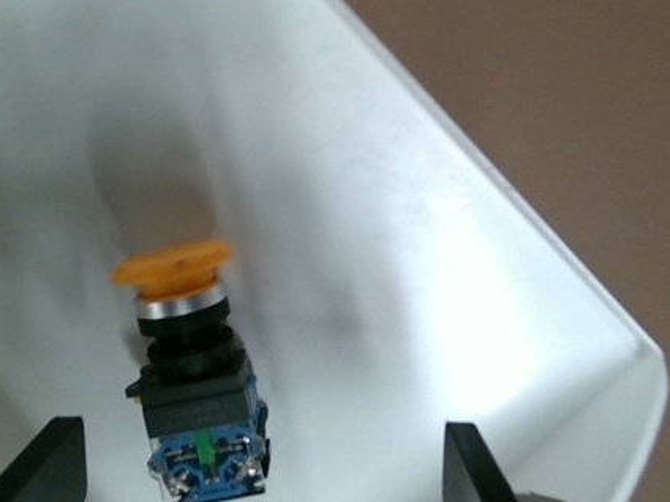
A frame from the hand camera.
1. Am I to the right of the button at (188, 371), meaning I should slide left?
yes
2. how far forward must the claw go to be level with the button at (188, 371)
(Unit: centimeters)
1.9
